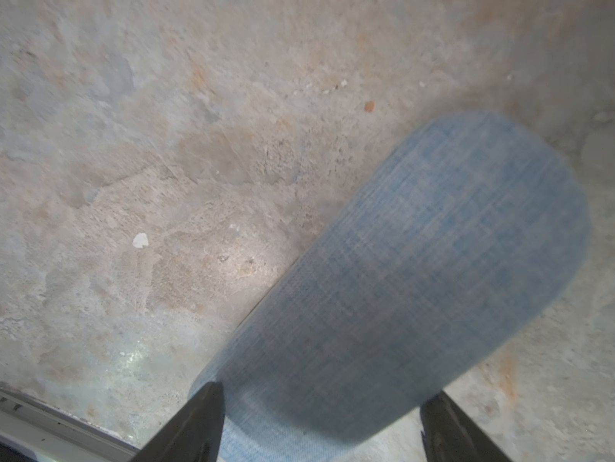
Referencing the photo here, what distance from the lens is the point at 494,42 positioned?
0.297 ft

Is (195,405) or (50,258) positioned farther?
(50,258)

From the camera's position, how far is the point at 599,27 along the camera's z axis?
84 millimetres

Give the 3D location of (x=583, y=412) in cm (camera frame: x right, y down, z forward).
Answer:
(12.5, 7.6, 10.7)

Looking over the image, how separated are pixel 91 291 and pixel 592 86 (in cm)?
24.2

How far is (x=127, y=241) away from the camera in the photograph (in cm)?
14.0

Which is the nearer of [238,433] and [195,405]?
[195,405]

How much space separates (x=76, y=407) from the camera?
172 mm

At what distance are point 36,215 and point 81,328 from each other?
6.4 cm

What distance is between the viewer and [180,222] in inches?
5.17

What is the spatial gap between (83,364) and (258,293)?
12.8 cm

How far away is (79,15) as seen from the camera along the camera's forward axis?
0.398 ft

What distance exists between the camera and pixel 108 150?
0.432 feet

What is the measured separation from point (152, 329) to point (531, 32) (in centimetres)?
20.9

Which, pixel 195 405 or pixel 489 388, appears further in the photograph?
pixel 489 388

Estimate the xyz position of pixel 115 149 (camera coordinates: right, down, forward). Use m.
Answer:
(-0.092, -0.036, 0.131)

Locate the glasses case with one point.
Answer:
(421, 280)

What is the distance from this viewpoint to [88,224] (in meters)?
0.14
